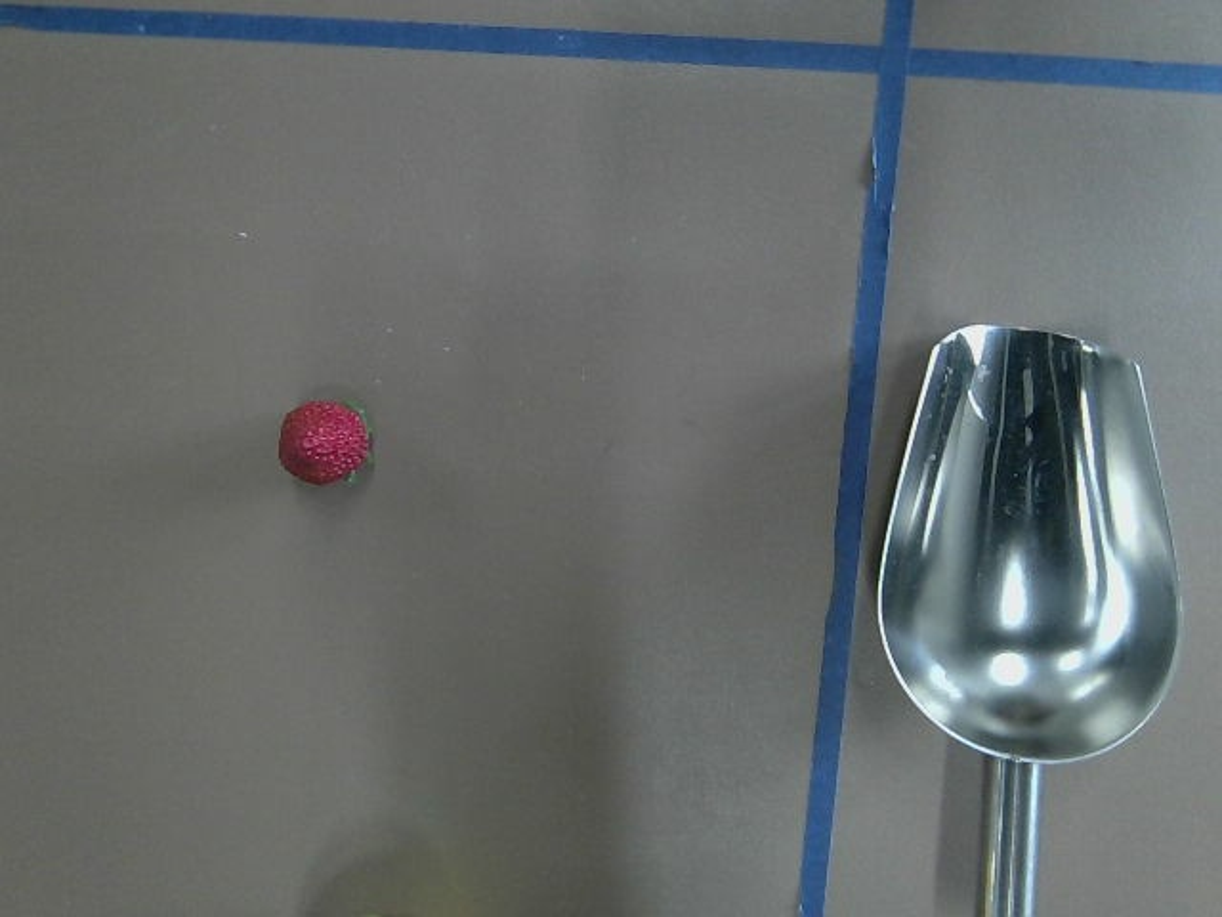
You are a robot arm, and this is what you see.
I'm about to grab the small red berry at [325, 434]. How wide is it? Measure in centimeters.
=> Approximately 3 centimeters
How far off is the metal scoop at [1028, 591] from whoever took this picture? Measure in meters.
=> Approximately 0.31 meters
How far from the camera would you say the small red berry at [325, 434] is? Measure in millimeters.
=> Approximately 322 millimeters
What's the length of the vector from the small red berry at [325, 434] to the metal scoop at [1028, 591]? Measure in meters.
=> Approximately 0.26 meters
